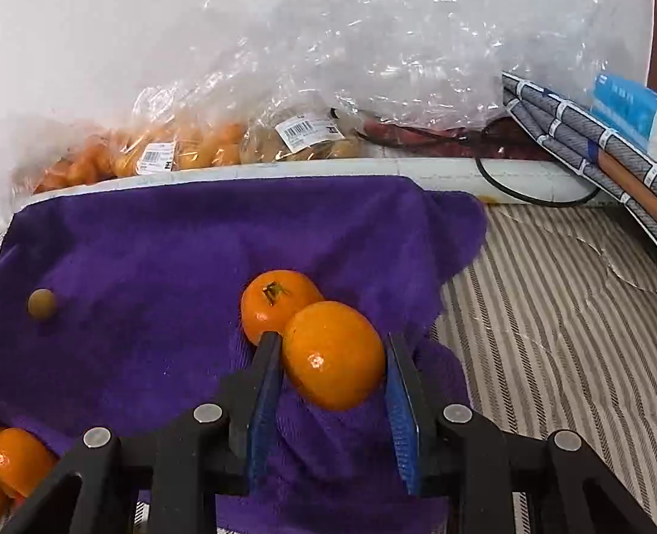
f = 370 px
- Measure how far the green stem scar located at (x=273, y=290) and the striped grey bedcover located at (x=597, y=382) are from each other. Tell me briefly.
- Close to 17.8 cm.
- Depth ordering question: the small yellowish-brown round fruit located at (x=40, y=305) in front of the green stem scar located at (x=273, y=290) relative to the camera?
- No
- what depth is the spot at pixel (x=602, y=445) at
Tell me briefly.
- Close to 12.9 cm.
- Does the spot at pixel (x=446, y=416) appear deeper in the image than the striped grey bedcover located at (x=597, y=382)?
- No
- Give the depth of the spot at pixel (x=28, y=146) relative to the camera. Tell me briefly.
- Depth: 29.9 cm.
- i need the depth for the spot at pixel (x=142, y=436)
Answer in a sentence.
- The spot at pixel (x=142, y=436) sits about 7.1 cm away.
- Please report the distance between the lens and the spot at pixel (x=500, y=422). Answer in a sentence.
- I'd estimate 15.1 cm.
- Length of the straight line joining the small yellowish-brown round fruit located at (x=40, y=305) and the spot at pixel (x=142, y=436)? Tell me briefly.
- Around 21.9 cm, point to point.
